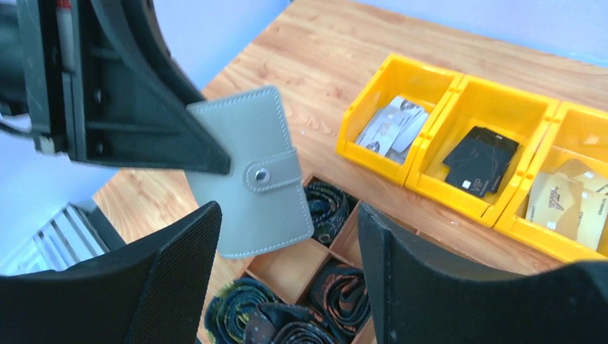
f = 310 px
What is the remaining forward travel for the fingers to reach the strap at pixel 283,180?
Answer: 4 cm
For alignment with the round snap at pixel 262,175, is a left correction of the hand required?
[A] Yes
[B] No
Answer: [A]
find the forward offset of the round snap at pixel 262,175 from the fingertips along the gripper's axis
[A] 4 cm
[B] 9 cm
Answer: [A]
